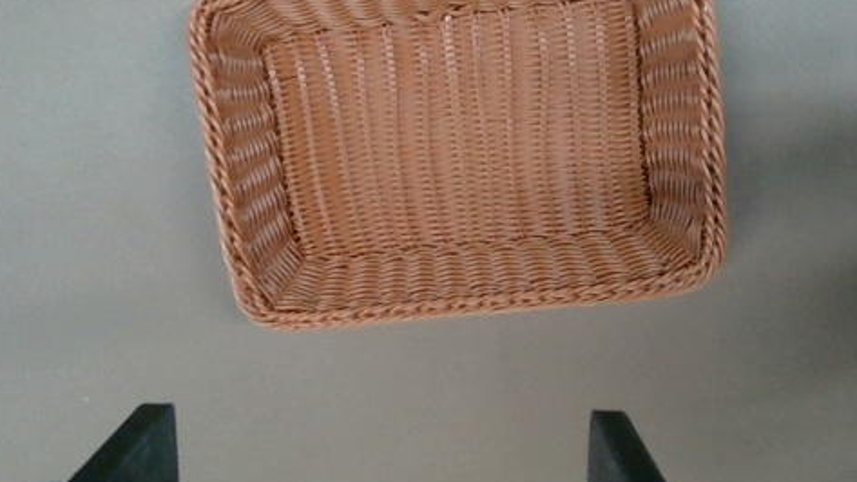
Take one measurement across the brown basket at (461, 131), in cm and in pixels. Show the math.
Physical size ≈ 34.5 cm
Edges: (209, 162), (720, 104)
Size in pixels = √((720 − 209)² + (162 − 104)²) = 514 px
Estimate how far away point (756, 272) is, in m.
0.547
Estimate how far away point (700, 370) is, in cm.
56.3
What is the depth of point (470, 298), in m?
0.497
